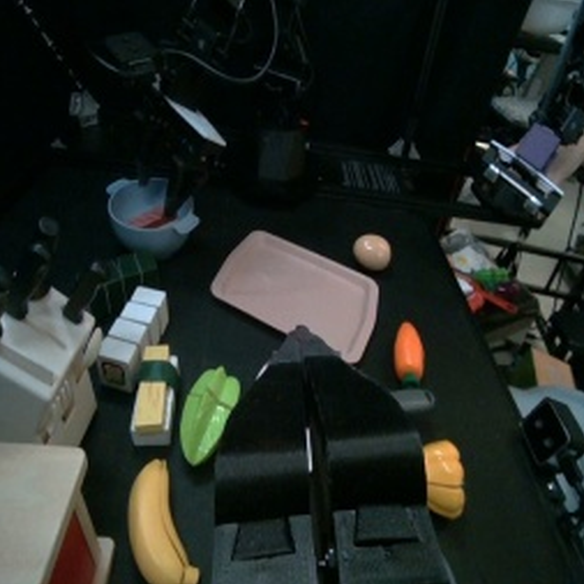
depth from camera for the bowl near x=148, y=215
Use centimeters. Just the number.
58.1
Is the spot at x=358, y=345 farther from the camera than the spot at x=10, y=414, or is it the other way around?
spot at x=358, y=345
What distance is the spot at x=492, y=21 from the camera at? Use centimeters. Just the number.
75.4
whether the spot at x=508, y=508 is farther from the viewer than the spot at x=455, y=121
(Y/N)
N
